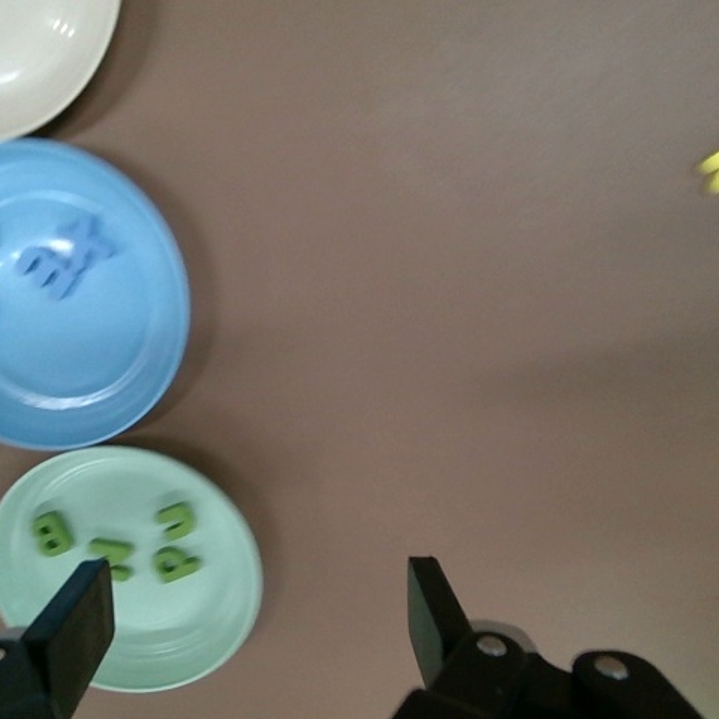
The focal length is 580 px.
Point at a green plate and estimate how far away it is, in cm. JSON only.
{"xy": [135, 508], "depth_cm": 42.2}
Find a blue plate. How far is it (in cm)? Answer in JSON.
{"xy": [38, 295], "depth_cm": 38.9}
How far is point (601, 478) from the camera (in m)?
0.404
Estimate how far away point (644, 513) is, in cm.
40.8
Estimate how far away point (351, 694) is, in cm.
45.7
